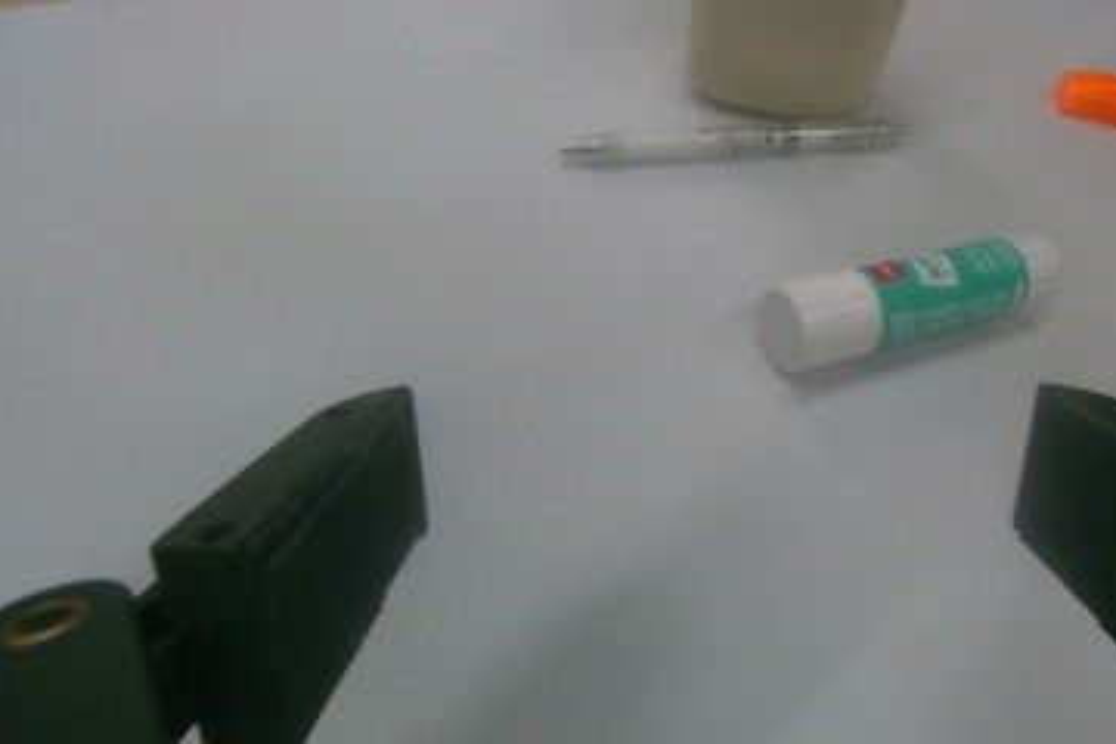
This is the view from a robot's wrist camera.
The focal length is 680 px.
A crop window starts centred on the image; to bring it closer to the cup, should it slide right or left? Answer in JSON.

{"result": "right"}

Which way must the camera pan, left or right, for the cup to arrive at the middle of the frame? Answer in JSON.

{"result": "right"}

